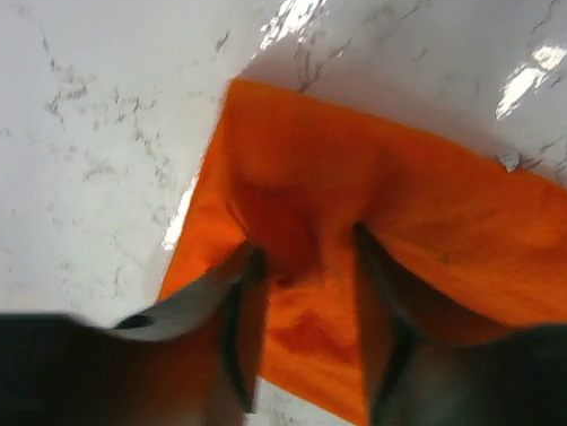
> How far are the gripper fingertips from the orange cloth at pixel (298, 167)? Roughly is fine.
approx. 3 cm
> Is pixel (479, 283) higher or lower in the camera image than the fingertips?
lower
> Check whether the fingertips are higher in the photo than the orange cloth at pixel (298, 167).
no
